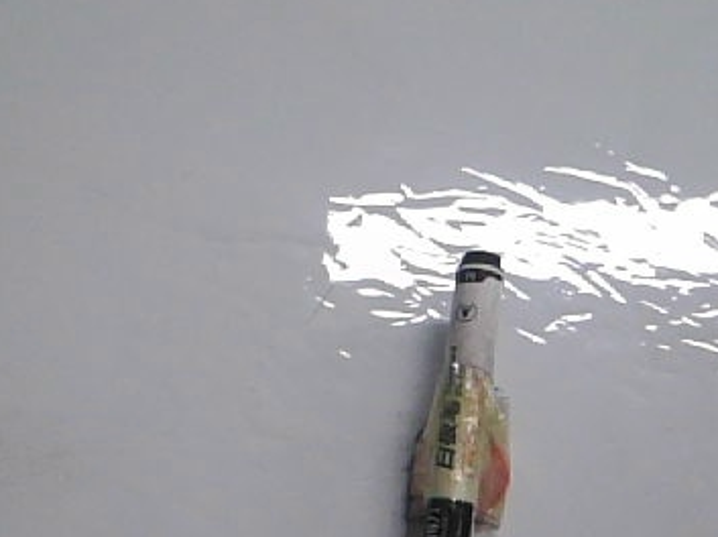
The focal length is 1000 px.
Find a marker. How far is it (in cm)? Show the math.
Pixel: (460, 456)
Edges: (422, 438), (505, 438)
Size in the image = 505 − 422 = 83 px
Real size ≈ 2.6 cm
Depth = focal length × real size / size in the image = 1000 × 2.6 / 83 = 31.3 cm
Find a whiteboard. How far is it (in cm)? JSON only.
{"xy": [98, 208], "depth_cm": 33.2}
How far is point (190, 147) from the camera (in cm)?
34.5
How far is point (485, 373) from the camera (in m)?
0.30
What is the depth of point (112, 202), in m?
0.33
